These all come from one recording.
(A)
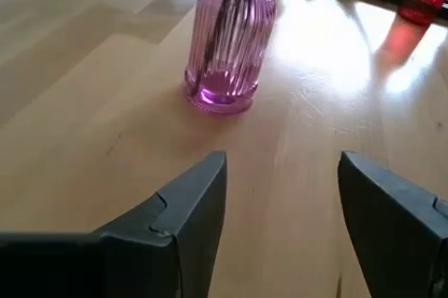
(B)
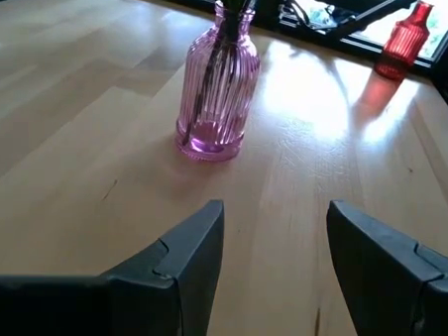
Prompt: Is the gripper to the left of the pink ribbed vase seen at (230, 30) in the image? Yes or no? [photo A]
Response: no

